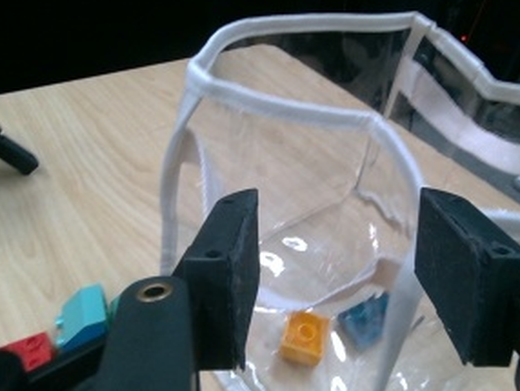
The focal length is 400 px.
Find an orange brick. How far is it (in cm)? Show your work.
Location: (302, 340)
Endpoints: (285, 332), (324, 342)
Apparent size = sqrt((324 - 285)^2 + (342 - 332)^2) = 40 px
Real size ≈ 2.9 cm
Distance from the camera = focal length * real size / apparent size = 400 * 2.9 / 40 = 29.0 cm
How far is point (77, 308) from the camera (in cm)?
27.5
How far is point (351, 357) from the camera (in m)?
0.31
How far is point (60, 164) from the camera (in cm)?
41.2
